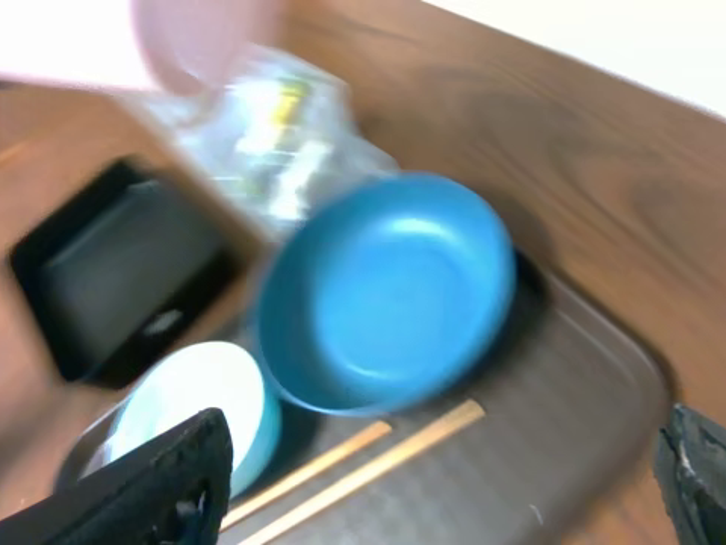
For alignment with the blue bowl at (384, 302), is a left correction of the hand required?
[1] No
[2] Yes
2
